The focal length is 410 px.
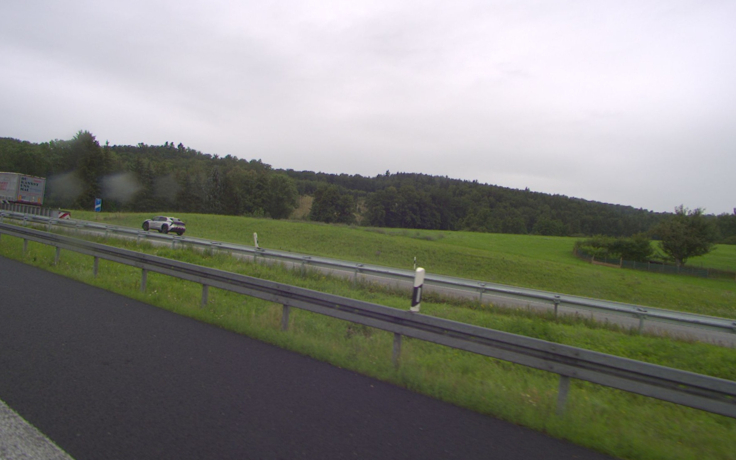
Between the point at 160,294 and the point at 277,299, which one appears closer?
the point at 277,299

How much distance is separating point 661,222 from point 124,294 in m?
54.1

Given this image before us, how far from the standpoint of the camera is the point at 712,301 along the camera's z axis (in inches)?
1013

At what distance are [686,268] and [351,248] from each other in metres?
33.8

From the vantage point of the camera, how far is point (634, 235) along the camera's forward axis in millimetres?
46144

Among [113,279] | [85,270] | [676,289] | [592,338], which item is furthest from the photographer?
[676,289]

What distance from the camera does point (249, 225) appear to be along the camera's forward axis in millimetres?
46112

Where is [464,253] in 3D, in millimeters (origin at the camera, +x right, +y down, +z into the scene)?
(8209, 1963, 34949)

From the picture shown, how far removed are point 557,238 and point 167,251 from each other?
59.2 m

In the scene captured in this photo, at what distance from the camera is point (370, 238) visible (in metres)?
39.7

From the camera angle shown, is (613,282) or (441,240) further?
(441,240)

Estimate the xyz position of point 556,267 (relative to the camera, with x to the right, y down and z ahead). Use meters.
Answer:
(14.78, 2.83, 32.07)

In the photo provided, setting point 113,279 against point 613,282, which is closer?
point 113,279

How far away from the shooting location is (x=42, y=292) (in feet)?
23.3

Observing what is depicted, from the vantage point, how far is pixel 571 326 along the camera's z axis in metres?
9.82

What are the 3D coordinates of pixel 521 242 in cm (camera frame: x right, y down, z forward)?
(1975, 161, 5289)

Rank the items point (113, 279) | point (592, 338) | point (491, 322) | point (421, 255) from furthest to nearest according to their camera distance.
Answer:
point (421, 255), point (113, 279), point (491, 322), point (592, 338)

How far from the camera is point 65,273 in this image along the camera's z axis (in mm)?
9502

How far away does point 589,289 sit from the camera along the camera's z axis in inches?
1097

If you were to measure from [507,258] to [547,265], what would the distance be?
10.4 feet

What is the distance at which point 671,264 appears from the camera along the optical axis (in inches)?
1810

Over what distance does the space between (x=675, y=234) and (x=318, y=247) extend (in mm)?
35182

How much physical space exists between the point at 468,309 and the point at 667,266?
138 ft
